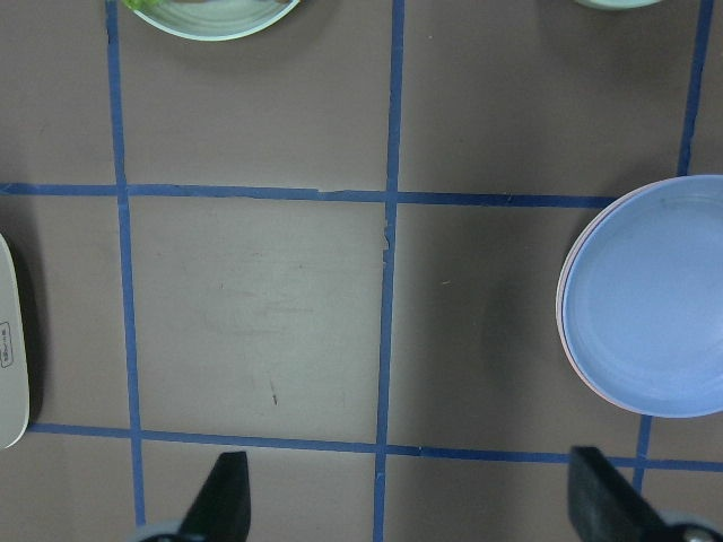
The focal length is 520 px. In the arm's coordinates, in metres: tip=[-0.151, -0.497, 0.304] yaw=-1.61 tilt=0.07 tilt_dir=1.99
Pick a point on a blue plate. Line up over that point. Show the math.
Blue plate: at (641, 282)
Where the gripper would land: (401, 286)
Error right in the picture ≈ 0.206 m
Error up in the picture ≈ 0.004 m
Picture right, in the arm's axes = (cos(yaw), sin(yaw)) = (cos(-1.61), sin(-1.61)) = (-0.039, -0.999)
Picture up, in the arm's axes = (-sin(yaw), cos(yaw)) = (0.999, -0.039)
Move = error right * picture right + error up * picture up = 0.206 * (-0.039, -0.999) + 0.004 * (0.999, -0.039) = (-0.004, -0.206) m
Goal = tip + move = (-0.151, -0.497) + (-0.004, -0.206) = (-0.155, -0.703) m
Length of the move = sqrt((-0.004)^2 + (-0.206)^2) = 0.206 m
Already lined up (within 0.02 m)? 0.206 >= 0.02, so no
